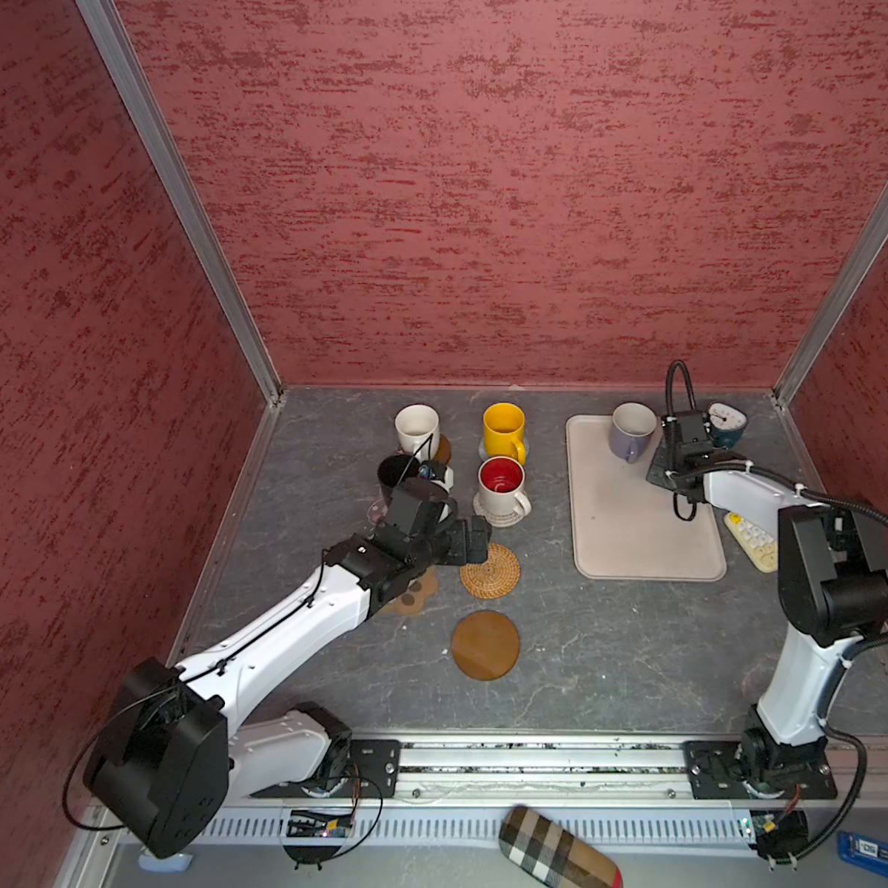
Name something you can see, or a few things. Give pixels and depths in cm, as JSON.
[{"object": "red interior mug", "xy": [501, 479], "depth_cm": 103.7}, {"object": "multicolour woven round coaster", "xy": [512, 519], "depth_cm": 101.9}, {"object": "black mug", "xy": [394, 468], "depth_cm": 97.8}, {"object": "yellow mug", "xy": [504, 422], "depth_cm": 108.2}, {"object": "brown wooden round coaster", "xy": [486, 644], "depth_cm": 87.4}, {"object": "white mug with handle", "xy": [417, 425], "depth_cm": 107.0}]
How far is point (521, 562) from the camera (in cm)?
96.9
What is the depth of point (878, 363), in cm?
97.3
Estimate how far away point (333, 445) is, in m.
1.143
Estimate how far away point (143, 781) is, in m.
0.417
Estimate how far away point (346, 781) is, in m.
0.744
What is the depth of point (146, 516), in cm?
84.7
